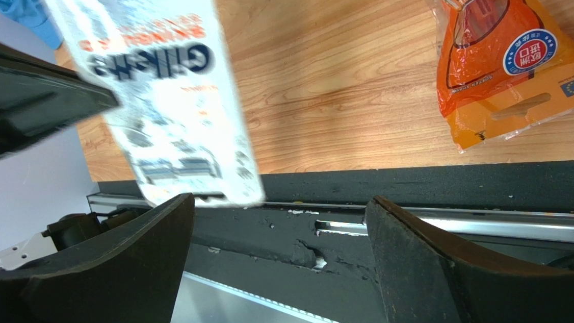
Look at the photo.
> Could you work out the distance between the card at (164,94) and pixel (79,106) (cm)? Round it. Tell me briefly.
Somewhere around 6 cm.
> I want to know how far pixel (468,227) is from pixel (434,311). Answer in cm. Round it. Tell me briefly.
I'd say 17 cm.
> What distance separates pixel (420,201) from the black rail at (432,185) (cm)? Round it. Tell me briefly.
roughly 2 cm
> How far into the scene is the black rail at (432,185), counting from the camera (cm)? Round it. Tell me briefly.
About 25 cm.
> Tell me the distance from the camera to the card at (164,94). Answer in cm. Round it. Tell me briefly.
21 cm, roughly.
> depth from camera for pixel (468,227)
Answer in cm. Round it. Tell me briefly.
Maybe 23 cm.
